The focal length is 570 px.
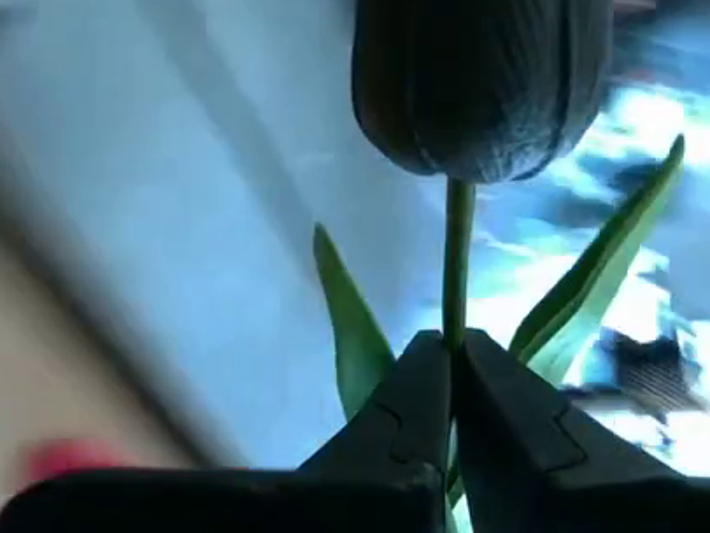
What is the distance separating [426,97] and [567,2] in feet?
0.075

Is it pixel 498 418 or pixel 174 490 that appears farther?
pixel 498 418

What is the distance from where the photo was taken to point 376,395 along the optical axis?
0.248ft

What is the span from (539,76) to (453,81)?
1.2 cm

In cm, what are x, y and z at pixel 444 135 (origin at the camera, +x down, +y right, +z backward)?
(-1.9, 1.3, -8.3)

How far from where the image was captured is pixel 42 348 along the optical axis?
31.8cm

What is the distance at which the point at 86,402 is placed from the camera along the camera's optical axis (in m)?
0.334

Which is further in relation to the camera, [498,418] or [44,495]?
[498,418]

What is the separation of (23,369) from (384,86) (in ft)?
0.979

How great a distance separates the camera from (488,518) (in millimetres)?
68

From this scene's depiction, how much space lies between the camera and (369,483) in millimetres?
35

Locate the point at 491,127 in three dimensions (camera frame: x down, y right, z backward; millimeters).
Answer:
(-20, 20, -81)

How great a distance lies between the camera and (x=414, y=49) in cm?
7.9

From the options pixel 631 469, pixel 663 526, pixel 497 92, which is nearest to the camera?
pixel 663 526

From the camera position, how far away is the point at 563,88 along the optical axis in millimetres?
80

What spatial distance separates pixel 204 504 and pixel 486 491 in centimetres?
4.4

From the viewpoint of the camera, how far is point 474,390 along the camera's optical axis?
8.1cm

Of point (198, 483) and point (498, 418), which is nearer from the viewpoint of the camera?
point (198, 483)

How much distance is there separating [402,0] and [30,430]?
31.3cm

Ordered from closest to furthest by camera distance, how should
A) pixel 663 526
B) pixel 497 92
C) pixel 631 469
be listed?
pixel 663 526, pixel 631 469, pixel 497 92

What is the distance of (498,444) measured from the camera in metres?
0.067

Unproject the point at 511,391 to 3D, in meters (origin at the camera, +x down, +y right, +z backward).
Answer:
(0.017, 0.021, -0.075)

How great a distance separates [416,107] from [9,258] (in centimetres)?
30.1
